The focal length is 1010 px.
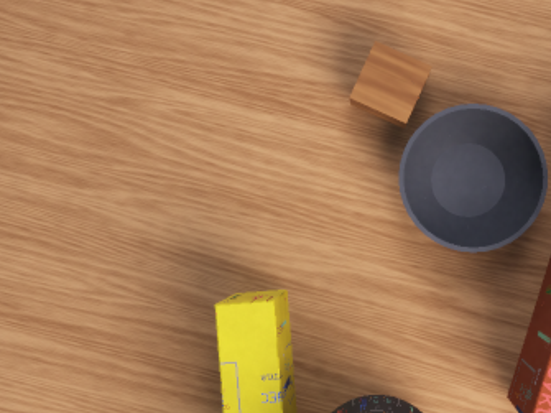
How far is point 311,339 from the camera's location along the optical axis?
2.198 feet

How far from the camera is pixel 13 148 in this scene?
69.2cm

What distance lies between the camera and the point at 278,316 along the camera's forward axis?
60.3cm

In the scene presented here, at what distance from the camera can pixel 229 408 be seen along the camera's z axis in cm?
58.4

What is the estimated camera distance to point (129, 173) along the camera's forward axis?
0.684 m

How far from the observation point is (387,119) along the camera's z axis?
25.78 inches

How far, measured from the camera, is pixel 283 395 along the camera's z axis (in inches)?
23.42

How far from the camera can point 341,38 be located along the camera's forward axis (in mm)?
671
